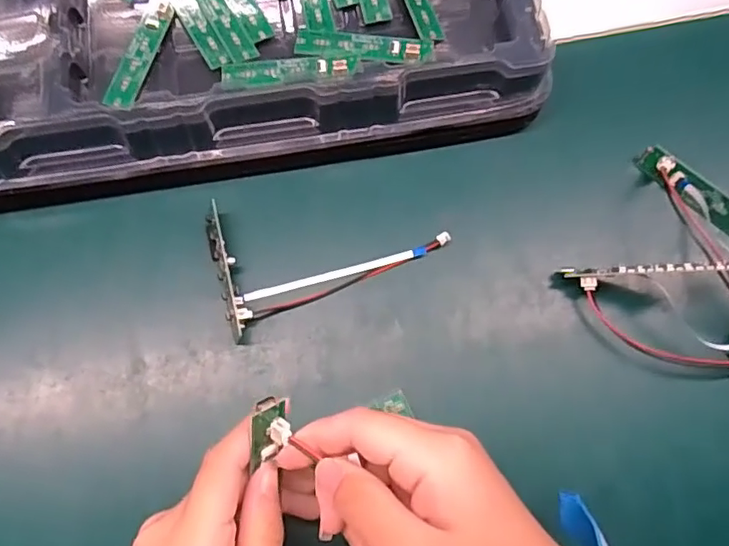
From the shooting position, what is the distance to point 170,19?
0.343 metres

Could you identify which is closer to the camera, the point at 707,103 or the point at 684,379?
the point at 684,379

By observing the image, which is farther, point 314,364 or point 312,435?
point 314,364

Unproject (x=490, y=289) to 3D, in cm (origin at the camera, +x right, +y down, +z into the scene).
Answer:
(7.5, 1.0, 33.6)

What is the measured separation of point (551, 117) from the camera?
0.370m

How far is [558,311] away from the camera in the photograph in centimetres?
33.5

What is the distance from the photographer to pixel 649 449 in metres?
0.320

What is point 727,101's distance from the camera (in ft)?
1.269

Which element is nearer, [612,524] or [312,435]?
[312,435]

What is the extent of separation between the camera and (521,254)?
34.5cm

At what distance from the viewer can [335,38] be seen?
0.343 m

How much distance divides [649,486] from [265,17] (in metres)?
0.354

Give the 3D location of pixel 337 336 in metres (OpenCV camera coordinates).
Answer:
(-0.016, 0.037, 0.324)

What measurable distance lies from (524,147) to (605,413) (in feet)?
0.553

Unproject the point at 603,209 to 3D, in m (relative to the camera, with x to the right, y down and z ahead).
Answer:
(0.151, -0.040, 0.360)

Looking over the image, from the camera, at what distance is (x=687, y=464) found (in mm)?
318

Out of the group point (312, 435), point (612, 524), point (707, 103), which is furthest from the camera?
point (707, 103)

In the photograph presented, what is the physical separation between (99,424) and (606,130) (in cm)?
36.3

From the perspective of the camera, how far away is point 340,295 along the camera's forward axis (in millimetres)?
332

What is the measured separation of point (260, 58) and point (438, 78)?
0.109 meters

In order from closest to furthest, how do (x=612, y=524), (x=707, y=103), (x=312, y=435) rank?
(x=312, y=435) → (x=612, y=524) → (x=707, y=103)

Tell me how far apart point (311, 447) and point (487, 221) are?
187mm

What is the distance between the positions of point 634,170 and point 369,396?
221 millimetres
